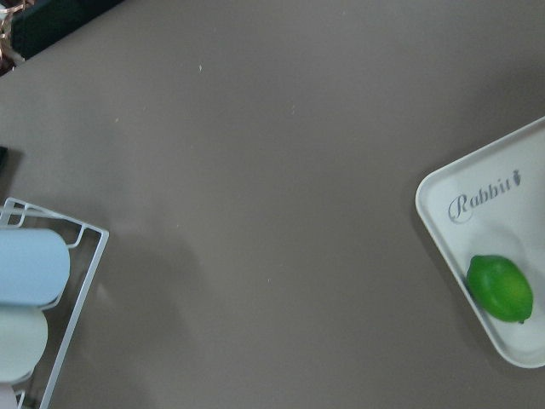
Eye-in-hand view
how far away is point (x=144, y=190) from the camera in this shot About 461 mm.
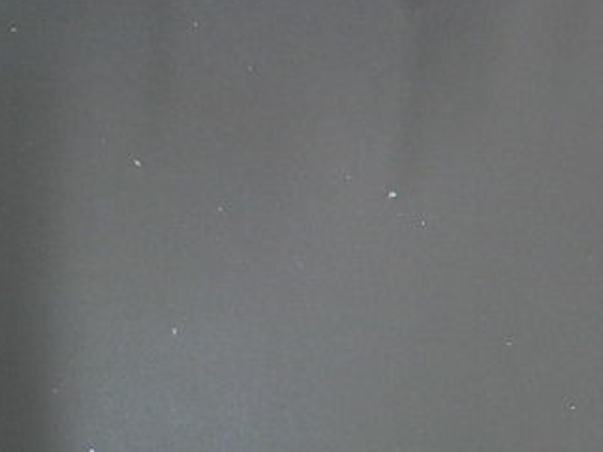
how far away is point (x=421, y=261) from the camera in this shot About 359 mm.
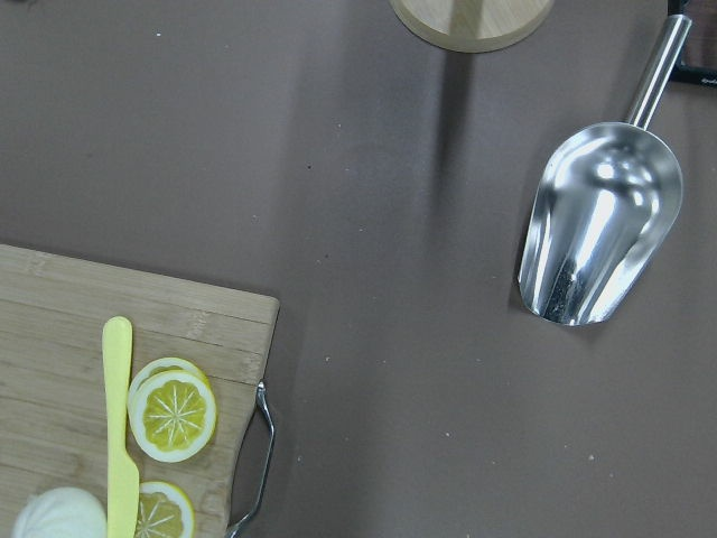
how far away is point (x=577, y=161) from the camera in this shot About 379 mm.
